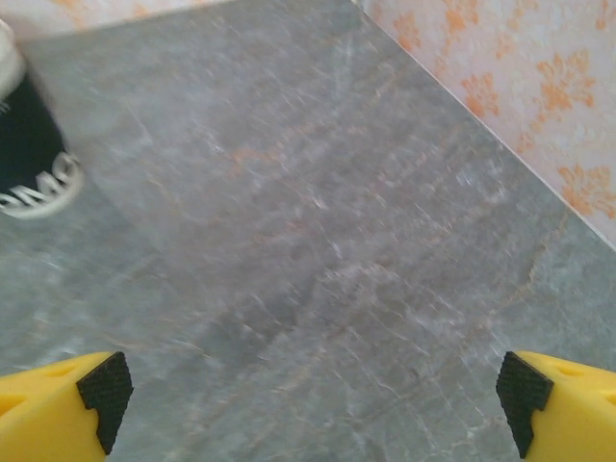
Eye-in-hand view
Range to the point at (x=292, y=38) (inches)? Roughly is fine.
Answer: It's roughly 16 in from the lens.
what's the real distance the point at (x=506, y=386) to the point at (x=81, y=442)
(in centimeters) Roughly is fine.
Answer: My estimate is 10 cm.
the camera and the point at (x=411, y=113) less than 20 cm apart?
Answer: no
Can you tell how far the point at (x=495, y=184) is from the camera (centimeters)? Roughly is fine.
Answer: Its depth is about 29 cm.
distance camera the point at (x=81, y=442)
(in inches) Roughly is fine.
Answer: 3 in or so.
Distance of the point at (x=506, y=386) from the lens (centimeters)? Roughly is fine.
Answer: Depth: 9 cm.
